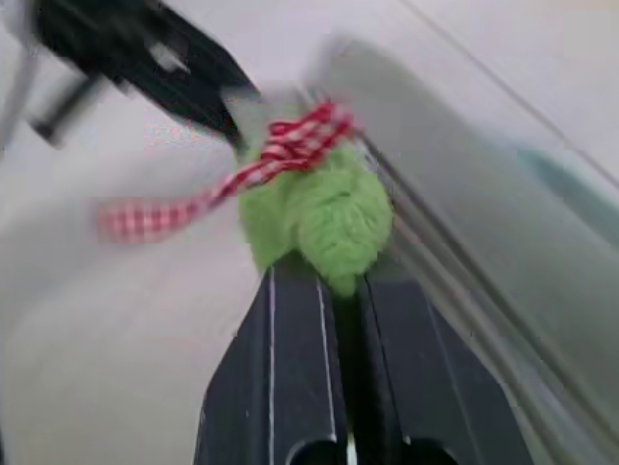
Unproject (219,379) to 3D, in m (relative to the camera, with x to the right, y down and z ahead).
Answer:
(-0.010, 0.017, 0.066)

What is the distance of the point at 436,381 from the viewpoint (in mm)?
65

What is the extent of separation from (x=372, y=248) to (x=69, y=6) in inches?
7.14

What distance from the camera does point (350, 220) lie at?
0.084 m

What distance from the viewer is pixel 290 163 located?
0.097 meters

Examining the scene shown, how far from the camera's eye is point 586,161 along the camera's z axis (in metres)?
0.348

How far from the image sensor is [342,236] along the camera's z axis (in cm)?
8.3

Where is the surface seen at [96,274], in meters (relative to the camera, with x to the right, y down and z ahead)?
(-0.138, 0.027, 0.366)

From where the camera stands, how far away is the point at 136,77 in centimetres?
22.7

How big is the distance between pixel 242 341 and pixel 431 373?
2.2 centimetres

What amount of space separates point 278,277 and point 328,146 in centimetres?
2.8

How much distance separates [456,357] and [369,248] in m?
0.022

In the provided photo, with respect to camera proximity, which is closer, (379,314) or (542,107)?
(379,314)

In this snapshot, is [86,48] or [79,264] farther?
[79,264]

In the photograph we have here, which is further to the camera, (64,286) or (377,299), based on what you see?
(64,286)

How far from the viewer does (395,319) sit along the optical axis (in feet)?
0.236

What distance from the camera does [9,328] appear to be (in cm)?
35.9

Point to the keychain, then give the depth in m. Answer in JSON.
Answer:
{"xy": [321, 207], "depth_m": 0.086}
